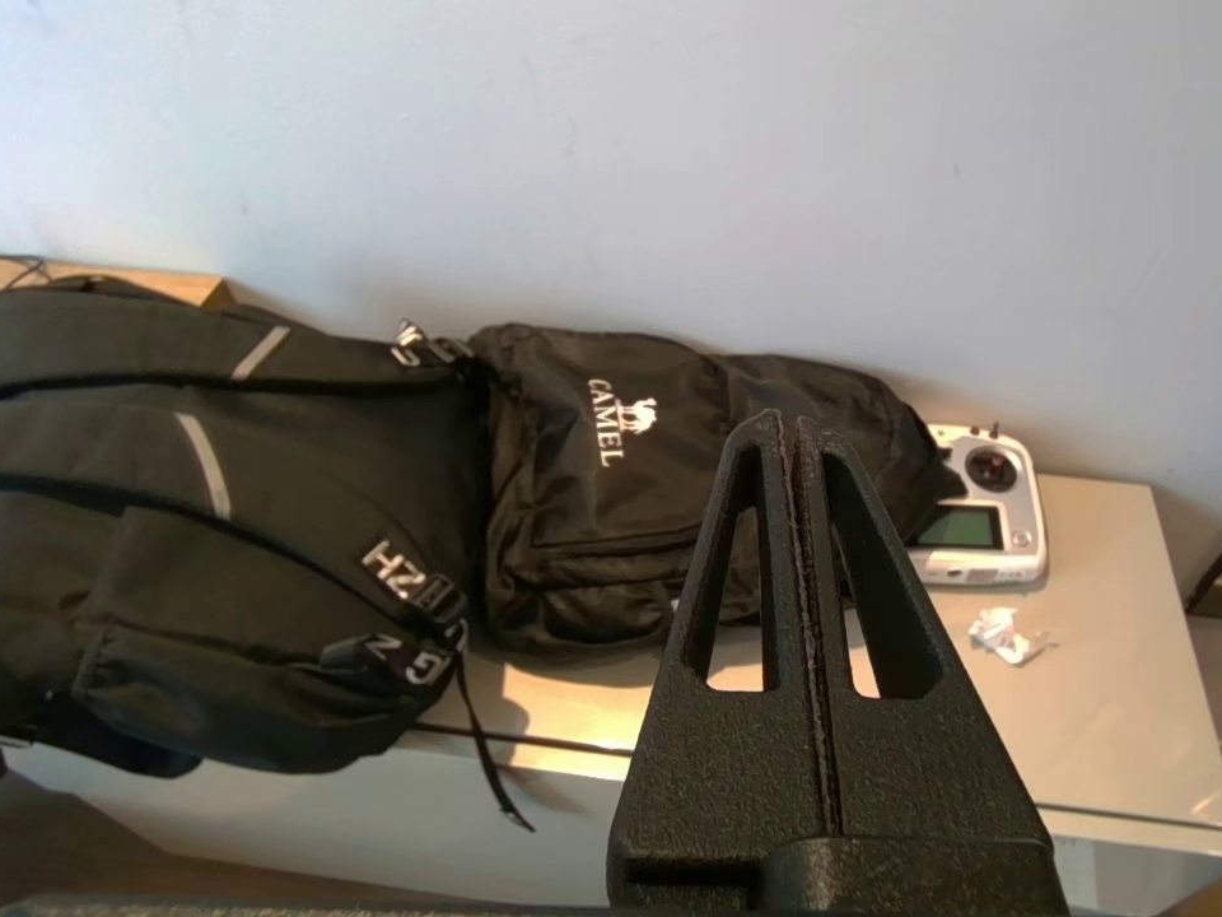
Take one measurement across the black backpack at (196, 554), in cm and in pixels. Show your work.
True span ≈ 30.8 cm
Opposite edges: (196, 308), (196, 766)
Span in the image = 766 - 308 = 458 px
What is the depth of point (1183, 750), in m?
0.626
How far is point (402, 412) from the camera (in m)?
0.625
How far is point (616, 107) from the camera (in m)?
0.592
